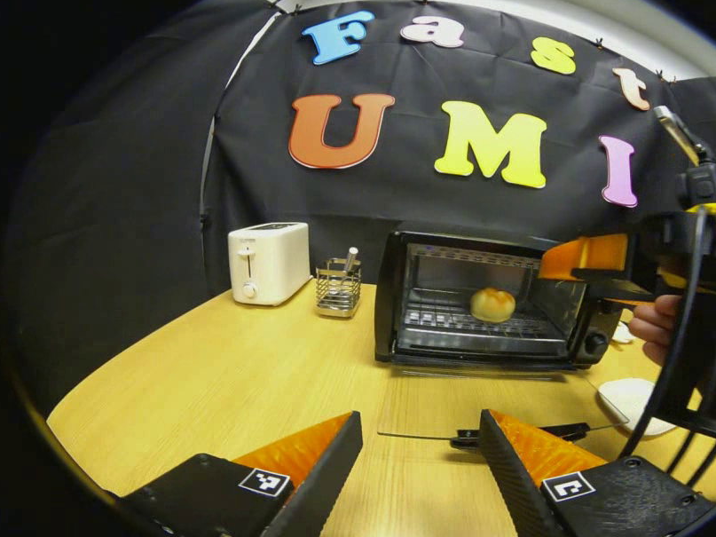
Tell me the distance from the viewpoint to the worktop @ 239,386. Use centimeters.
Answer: 28.5cm.
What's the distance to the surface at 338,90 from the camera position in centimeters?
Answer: 70.9cm.
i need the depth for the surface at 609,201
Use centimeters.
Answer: 59.6cm.
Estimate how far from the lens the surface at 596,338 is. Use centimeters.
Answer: 26.0cm.
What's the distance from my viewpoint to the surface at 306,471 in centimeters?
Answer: 7.7cm.
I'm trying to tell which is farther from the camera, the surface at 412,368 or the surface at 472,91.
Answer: The surface at 472,91.
